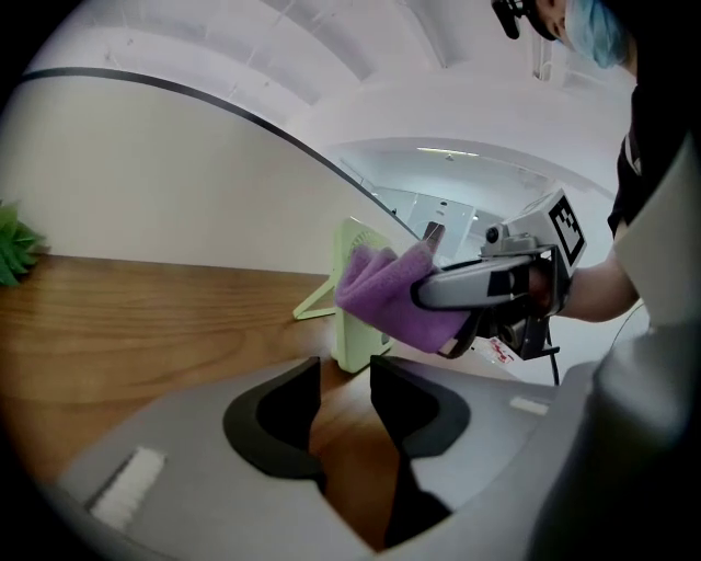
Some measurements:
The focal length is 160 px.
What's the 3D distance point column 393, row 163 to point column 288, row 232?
3.98m
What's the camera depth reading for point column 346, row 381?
0.15m
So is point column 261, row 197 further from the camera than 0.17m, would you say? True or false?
true
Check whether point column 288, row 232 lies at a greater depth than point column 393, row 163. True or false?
false
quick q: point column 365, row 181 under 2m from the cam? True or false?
false
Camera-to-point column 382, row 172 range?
3.54m
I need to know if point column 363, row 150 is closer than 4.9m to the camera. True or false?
true
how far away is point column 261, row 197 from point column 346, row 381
0.31m
